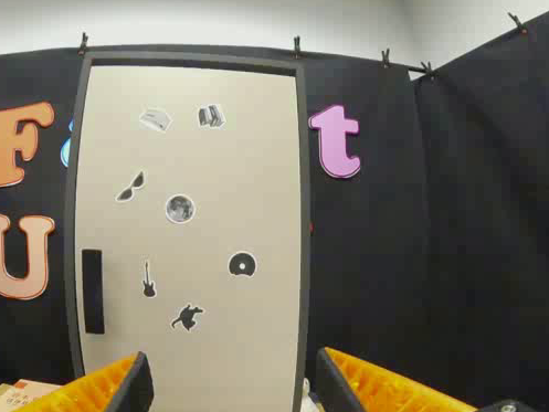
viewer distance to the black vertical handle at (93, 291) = 0.442 m
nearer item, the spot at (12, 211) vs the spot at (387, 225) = the spot at (12, 211)
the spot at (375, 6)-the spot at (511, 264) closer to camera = the spot at (511, 264)
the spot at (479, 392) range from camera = 0.904 m
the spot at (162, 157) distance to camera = 0.501 m
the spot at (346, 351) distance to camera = 1.140 m
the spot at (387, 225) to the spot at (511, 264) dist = 0.469 m
